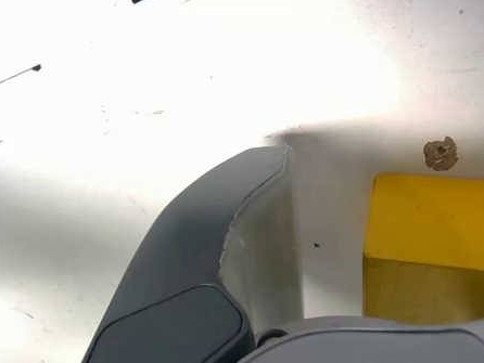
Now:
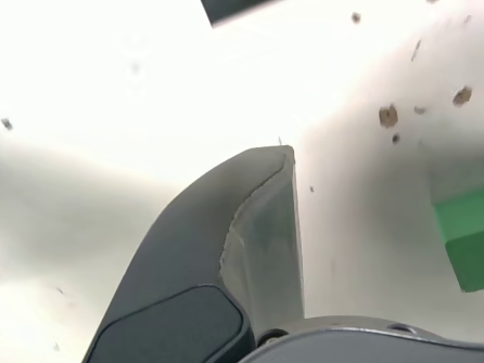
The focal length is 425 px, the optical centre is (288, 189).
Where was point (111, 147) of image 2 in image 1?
[39, 172]
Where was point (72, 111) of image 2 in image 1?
out of view
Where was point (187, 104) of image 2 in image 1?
[123, 122]
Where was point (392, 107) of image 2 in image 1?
[449, 141]
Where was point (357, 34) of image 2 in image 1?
[389, 12]
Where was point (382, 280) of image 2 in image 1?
hidden
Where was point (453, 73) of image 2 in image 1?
out of view
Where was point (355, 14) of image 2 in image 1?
out of view
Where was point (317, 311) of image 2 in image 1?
out of view
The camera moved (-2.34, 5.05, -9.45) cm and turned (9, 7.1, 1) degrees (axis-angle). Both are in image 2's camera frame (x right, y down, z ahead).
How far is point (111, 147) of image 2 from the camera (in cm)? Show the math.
Same point in image 1: (39, 172)
Lens distortion: small
Corrected for the turn = (39, 172) rotated by (-9, -7.1, -1) degrees = (-40, 246)
Shift in x = -40 - 111 = -151 px
Pixels from centre = -40 - 288 = -328 px
Depth = (focal length * move right - pixels from centre * move ahead) / shift = (425 * (-2.34) - (-328) * (-9.45)) / (-151) = (-994.5 - 3099.6) / (-151) = -4094.1 / (-151) = 27.1 cm
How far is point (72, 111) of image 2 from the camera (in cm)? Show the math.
Same point in image 1: out of view, so can't triangulate
Depth by eye ≈ 26.1 cm
